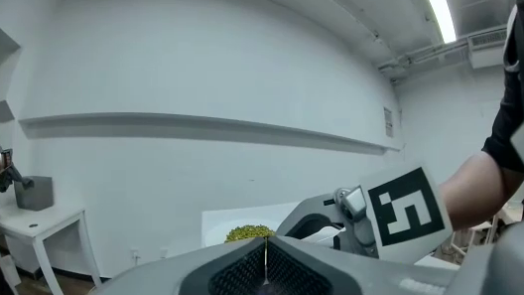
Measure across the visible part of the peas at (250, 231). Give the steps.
Physical size ≈ 7.8 cm
Opposite edges: (226, 235), (269, 229)
Apparent size = √((269 - 226)² + (235 - 229)²) = 43 px
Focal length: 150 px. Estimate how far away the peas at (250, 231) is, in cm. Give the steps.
Distance from the camera = focal length × physical size / apparent size = 150 × 7.8 / 43 = 27.2 cm
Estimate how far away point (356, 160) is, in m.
2.047
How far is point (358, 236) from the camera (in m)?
0.133
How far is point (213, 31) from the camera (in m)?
1.035
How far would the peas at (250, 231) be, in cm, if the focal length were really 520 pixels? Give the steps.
Distance from the camera = focal length × physical size / apparent size = 520 × 7.8 / 43 = 94.3 cm
